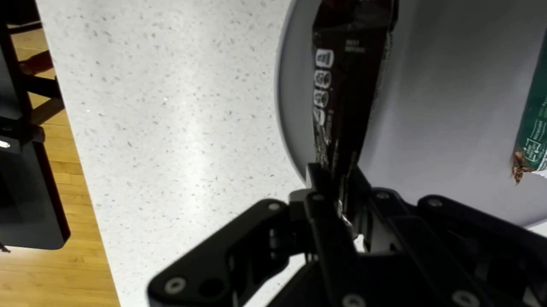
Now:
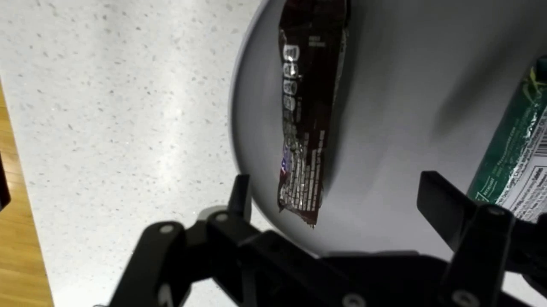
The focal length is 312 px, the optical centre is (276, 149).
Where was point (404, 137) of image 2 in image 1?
[443, 98]
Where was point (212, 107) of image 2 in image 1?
[256, 101]
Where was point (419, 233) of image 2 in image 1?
[473, 194]
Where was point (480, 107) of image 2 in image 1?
[514, 54]
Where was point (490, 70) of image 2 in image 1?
[518, 15]
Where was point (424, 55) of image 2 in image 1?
[451, 13]
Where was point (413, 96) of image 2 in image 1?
[446, 55]
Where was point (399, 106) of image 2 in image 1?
[434, 68]
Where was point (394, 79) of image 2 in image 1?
[426, 42]
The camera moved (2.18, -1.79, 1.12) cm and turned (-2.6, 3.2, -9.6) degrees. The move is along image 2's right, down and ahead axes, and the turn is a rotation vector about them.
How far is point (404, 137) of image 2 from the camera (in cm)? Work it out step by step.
Same point in image 1: (443, 98)
Lens distortion: small
Without the rotation = (443, 98) rotated by (2.6, -3.2, 9.6) degrees = (429, 112)
Disparity in x = 429 - 404 = 25 px
Pixels from centre = 429 - 276 = 153 px
Depth = (focal length * move right - pixels from centre * move ahead) / disparity = (312 * 2.18 - 153 * 1.12) / 25 = (680.16 - 171.36) / 25 = 508.8 / 25 = 20.4 cm
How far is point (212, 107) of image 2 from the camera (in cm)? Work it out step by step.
Same point in image 1: (256, 101)
Lens distortion: small
Without the rotation = (256, 101) rotated by (2.6, -3.2, 9.6) degrees = (248, 82)
Disparity in x = 248 - 212 = 36 px
Pixels from centre = 248 - 276 = -28 px
Depth = (focal length * move right - pixels from centre * move ahead) / disparity = (312 * 2.18 - (-28) * 1.12) / 36 = (680.16 - (-31.36)) / 36 = 711.52 / 36 = 19.8 cm
